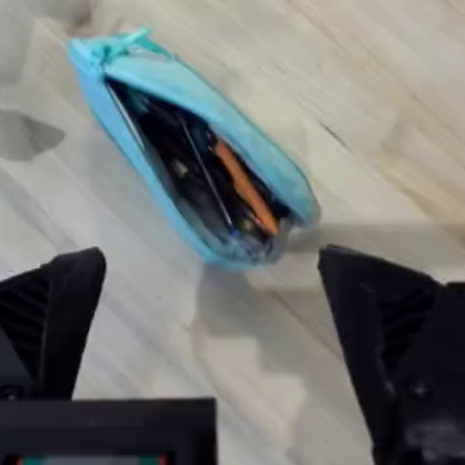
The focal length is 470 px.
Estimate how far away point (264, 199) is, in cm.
36.9
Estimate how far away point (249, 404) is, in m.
0.410
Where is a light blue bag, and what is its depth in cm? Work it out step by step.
Location: (123, 58)
Endpoints: (87, 38), (283, 247)
Apparent size = √((283 - 87)² + (247 - 38)²) = 287 px
Actual size ≈ 21.8 cm
Depth = focal length × actual size / apparent size = 470 × 21.8 / 287 = 35.7 cm
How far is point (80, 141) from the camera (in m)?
0.441
